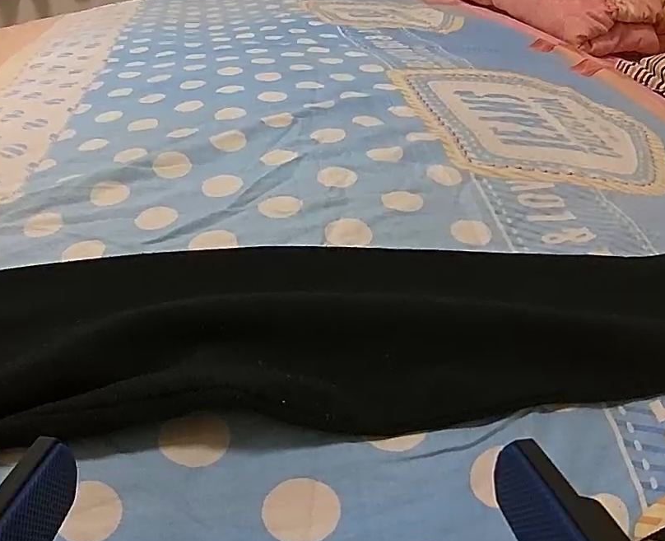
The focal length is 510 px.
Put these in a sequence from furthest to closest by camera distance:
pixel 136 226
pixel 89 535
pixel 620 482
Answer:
1. pixel 136 226
2. pixel 620 482
3. pixel 89 535

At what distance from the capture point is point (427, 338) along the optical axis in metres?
0.245

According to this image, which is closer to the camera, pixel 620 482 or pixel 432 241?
pixel 620 482

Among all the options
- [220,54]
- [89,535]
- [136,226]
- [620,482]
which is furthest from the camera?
[220,54]

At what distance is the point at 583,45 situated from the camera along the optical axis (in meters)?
0.859

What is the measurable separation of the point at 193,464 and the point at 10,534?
0.132 meters

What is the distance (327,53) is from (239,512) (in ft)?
2.065

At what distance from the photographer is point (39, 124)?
1.541ft

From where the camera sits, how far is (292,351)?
236 millimetres

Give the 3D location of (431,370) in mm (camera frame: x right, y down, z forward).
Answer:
(47, 47, 234)

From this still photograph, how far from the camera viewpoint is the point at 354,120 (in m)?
0.471

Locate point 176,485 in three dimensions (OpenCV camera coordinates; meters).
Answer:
(-0.062, 0.087, 0.186)

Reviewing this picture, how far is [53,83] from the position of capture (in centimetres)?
58.9

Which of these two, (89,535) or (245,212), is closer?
(89,535)

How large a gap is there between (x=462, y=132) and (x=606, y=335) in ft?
0.925

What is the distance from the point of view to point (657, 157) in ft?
1.619

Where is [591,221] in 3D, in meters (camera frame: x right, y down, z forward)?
(0.206, -0.041, 0.364)

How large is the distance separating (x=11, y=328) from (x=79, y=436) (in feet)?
0.304

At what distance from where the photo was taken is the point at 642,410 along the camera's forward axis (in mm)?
223

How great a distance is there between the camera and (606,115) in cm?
57.6

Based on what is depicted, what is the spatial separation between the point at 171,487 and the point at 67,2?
2248mm

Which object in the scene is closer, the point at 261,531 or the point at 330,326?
the point at 261,531

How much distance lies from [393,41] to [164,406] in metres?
0.708
